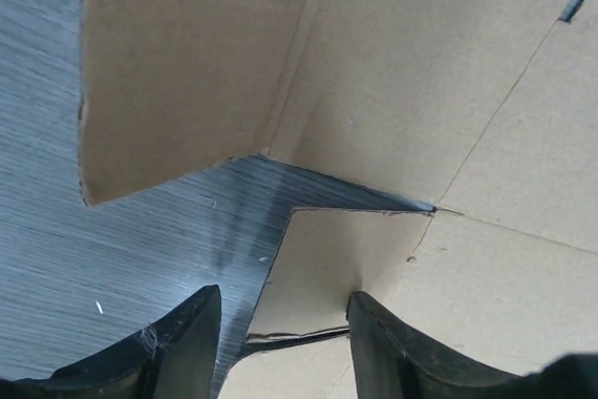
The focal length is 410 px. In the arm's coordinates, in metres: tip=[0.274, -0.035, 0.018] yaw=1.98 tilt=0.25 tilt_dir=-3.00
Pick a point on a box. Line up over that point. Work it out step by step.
Box: at (473, 105)
Where the gripper would land: (279, 278)
Error right in the image ≈ 0.057 m
Error up in the image ≈ 0.066 m
Image right, in the arm's axes = (cos(yaw), sin(yaw)) = (cos(1.98), sin(1.98)) = (-0.398, 0.917)
Image up, in the arm's axes = (-sin(yaw), cos(yaw)) = (-0.917, -0.398)
Move = error right · image right + error up · image up = 0.057 · (-0.398, 0.917) + 0.066 · (-0.917, -0.398) = (-0.083, 0.026) m
Target = tip + move = (0.274, -0.035) + (-0.083, 0.026) = (0.191, -0.009) m
Length of the move = √((-0.083)² + 0.026²) = 0.087 m
Lined up before the move (within 0.02 m)? 0.087 ≥ 0.02, so no
